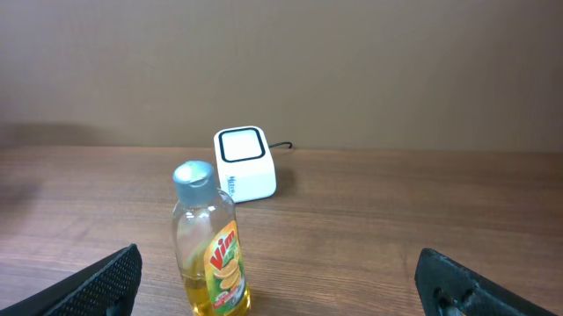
**Question:** Can you confirm the jaws are lined up with the bottle to within 40 millimeters? True or false?
**Answer:** False.

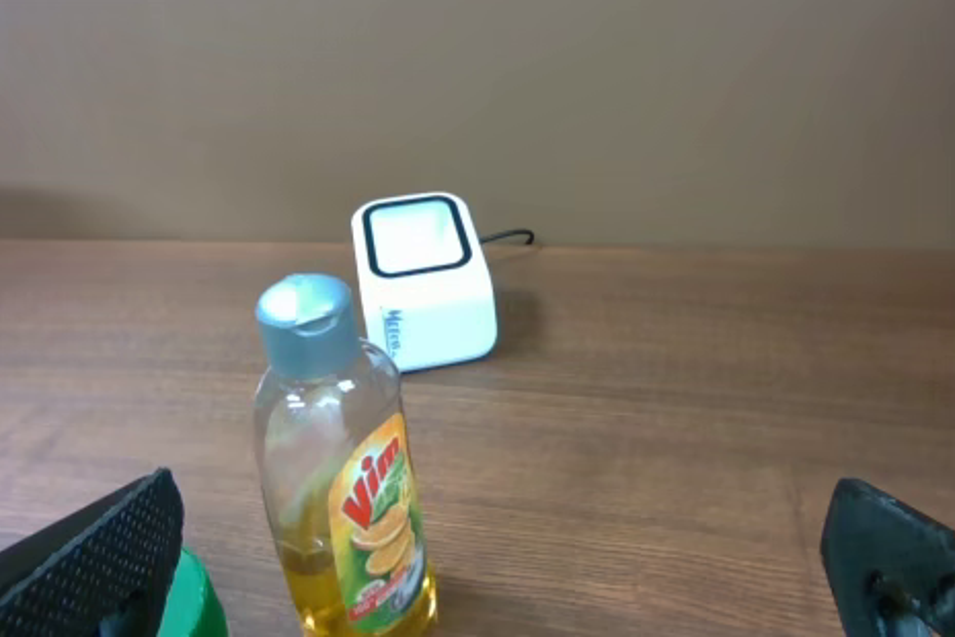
**Question:** Can you confirm the jaws are lined up with the bottle to within 50 millimeters? True or false?
**Answer:** False.

